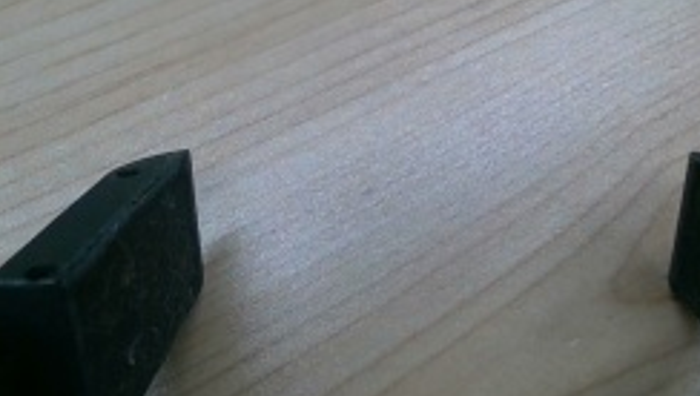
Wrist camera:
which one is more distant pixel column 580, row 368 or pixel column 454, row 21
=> pixel column 454, row 21
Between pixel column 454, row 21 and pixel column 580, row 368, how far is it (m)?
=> 0.071
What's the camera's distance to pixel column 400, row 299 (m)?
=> 0.103
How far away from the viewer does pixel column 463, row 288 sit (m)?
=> 0.104
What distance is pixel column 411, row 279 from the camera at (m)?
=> 0.105
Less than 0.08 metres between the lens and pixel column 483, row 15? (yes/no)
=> no
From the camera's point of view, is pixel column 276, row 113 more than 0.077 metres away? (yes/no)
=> yes
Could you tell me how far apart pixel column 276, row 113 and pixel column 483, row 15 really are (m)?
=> 0.048
